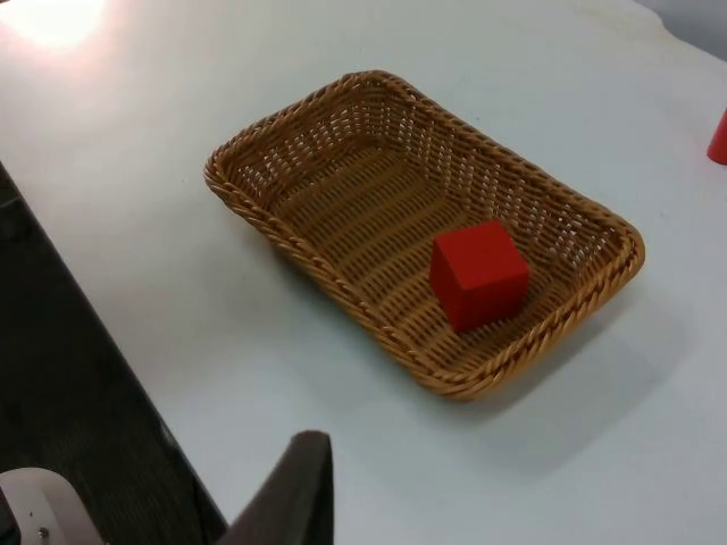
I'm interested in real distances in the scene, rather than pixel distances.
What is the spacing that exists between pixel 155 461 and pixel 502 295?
0.985m

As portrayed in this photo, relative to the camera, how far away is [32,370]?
1404mm

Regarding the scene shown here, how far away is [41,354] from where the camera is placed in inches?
56.27

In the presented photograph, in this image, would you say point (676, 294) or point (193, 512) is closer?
point (676, 294)

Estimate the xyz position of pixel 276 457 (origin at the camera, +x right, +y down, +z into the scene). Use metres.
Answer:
(-0.053, 0.102, 0.428)

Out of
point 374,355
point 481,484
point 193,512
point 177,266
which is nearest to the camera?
point 481,484

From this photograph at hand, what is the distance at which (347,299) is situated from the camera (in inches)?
17.24

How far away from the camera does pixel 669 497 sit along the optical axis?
1.342 feet

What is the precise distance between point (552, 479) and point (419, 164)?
285mm

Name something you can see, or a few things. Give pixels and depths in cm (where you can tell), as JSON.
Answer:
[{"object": "cylinder", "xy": [718, 136], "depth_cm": 61.2}, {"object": "cube", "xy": [478, 273], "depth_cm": 44.6}, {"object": "basket", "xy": [295, 233]}]

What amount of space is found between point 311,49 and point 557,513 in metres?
0.551

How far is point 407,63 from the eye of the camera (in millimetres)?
733

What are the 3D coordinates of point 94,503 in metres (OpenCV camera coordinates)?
(-0.465, 0.368, 1.216)

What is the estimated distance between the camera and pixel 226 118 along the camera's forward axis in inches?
26.23

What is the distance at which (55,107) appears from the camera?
2.226 feet

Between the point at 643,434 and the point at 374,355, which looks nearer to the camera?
the point at 643,434

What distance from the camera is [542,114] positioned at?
0.670m

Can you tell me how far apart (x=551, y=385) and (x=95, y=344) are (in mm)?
1197
